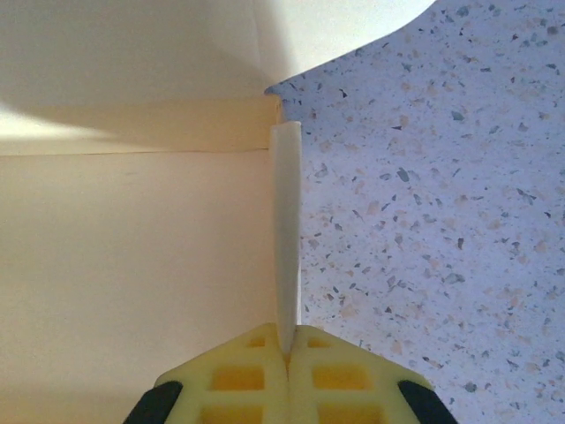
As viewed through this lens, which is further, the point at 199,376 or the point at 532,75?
the point at 532,75

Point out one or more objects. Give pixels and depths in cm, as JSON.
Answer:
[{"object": "paper box", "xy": [132, 264], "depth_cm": 11.8}]

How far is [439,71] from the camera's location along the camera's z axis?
0.115 m

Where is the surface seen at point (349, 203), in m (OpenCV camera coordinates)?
(0.022, -0.004, 0.118)

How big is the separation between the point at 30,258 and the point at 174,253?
0.053 m

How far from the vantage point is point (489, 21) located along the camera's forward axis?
0.114 meters

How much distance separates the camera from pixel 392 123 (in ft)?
0.382

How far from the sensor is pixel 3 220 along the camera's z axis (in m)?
0.122

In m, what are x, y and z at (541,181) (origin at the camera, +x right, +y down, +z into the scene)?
(0.085, -0.011, 0.112)

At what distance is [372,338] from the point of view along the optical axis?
117mm

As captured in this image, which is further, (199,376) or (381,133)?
(381,133)

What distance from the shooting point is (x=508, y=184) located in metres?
0.113

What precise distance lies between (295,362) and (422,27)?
0.371ft

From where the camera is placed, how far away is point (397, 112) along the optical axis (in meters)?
0.116

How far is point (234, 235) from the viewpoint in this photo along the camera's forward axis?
11.6cm

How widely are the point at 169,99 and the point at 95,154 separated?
32mm

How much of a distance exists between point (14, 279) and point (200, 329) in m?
0.069
